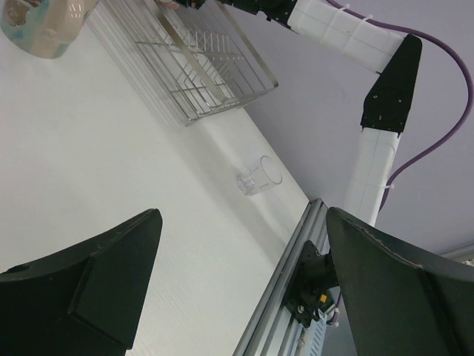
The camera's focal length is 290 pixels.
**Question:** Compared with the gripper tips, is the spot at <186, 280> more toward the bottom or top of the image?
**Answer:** Bottom

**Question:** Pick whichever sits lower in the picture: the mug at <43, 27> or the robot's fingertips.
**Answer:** The robot's fingertips

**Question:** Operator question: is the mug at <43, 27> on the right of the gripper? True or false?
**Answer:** False

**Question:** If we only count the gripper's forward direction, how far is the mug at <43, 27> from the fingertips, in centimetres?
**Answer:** 27.6

